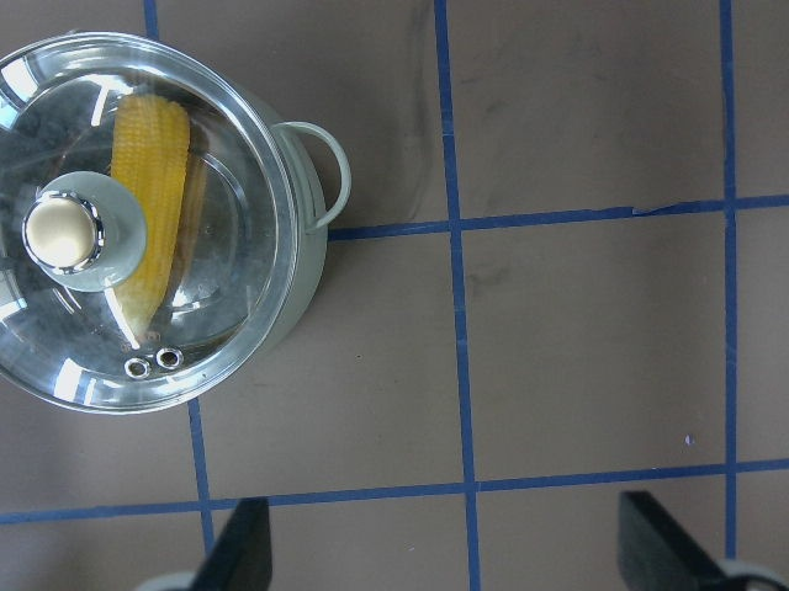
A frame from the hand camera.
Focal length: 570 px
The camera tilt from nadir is 7 deg.
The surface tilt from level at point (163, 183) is 26 deg.
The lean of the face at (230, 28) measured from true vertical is 90 deg.
